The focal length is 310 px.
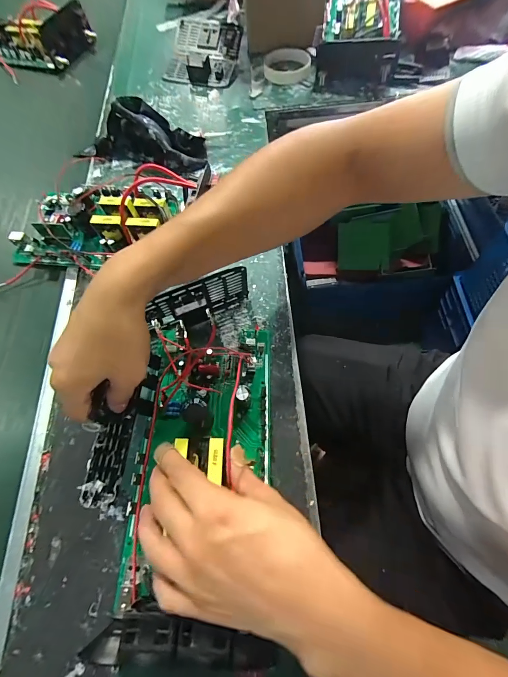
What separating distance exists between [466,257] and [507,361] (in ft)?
3.201

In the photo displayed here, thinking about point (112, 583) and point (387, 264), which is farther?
point (387, 264)

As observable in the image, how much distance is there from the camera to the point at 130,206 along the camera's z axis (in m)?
0.405

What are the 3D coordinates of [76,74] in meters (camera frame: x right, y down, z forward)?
(-0.356, -0.531, 0.620)

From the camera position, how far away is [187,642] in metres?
0.224

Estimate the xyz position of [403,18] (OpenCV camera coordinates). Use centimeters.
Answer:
(27.3, -58.4, 56.2)

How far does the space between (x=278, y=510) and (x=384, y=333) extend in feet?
3.389

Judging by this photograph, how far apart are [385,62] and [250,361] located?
0.539 metres

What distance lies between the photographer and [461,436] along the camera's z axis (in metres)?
0.298

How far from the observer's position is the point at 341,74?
53.2cm

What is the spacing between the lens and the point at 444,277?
3.161ft

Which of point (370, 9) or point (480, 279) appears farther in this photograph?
point (480, 279)

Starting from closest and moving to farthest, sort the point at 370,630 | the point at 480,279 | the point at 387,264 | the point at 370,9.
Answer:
the point at 370,630 < the point at 370,9 < the point at 480,279 < the point at 387,264

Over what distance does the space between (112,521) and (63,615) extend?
0.075 meters

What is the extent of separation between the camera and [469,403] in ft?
0.965

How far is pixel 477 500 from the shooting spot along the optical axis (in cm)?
29.0

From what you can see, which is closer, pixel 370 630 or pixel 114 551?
pixel 370 630

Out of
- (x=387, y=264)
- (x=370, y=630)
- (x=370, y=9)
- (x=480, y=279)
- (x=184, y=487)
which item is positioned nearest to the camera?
(x=370, y=630)

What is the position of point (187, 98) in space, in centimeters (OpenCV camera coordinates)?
(-12.0, -43.2, 55.7)

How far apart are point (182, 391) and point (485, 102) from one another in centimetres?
33.4

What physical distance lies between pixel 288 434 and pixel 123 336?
0.193 metres

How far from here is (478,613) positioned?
16.15 inches

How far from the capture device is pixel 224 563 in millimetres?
191
